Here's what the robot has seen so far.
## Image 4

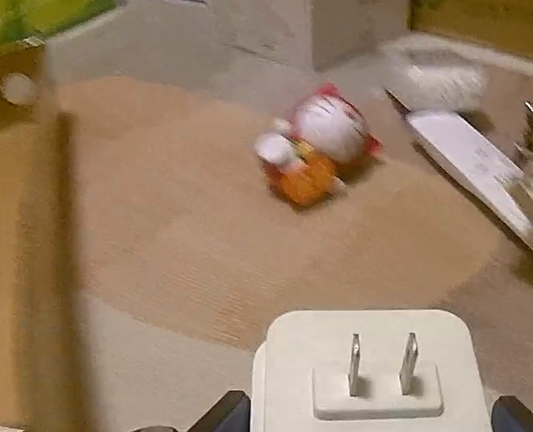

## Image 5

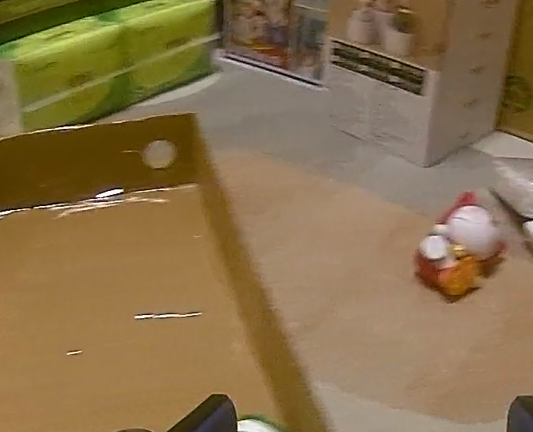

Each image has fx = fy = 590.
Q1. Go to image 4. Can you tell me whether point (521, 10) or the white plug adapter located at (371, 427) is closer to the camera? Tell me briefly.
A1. The white plug adapter located at (371, 427) is closest.

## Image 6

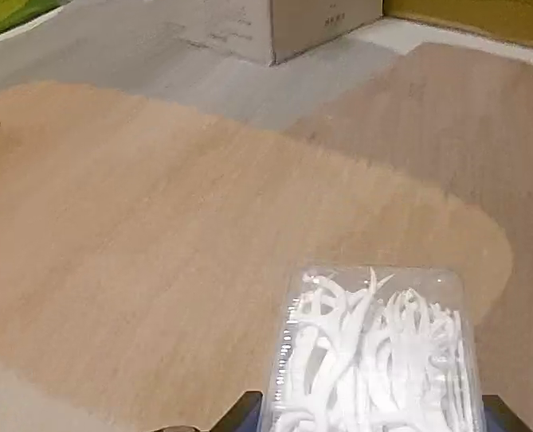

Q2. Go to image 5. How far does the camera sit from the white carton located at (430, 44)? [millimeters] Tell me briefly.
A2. Looks like 465 mm.

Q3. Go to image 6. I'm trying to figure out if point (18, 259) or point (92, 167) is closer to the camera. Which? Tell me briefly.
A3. Point (18, 259) is closer.

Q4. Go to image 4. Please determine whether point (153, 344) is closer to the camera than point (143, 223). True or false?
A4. True

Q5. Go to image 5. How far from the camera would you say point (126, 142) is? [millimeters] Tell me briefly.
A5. Close to 454 mm.

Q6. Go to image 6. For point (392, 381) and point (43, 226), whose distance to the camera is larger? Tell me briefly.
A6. Point (43, 226) is deeper.

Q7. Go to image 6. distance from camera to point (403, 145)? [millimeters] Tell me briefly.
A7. 302 mm or so.

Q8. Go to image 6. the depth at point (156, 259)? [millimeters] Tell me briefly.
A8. That's 244 mm.

